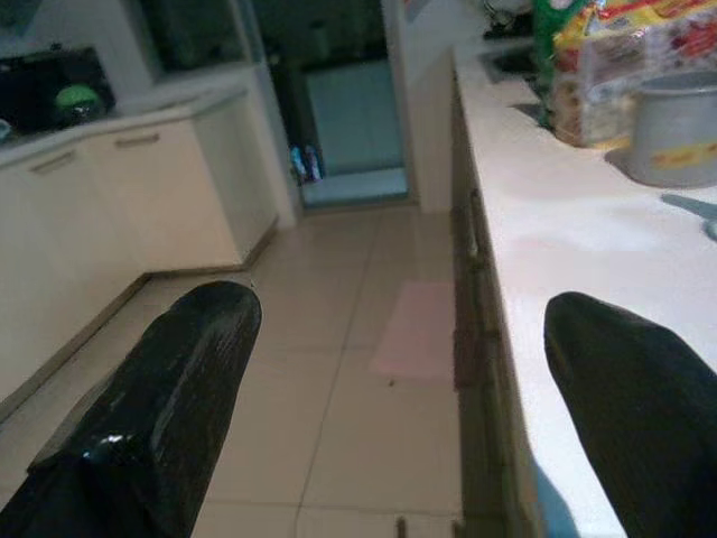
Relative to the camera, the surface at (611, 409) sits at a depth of 0.075 m.
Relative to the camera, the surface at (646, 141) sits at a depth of 0.376 m.
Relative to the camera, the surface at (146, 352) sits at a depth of 0.070 m.
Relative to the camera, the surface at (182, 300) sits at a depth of 0.086 m.
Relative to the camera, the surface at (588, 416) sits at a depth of 0.082 m.
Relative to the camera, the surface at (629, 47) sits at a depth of 0.439 m.
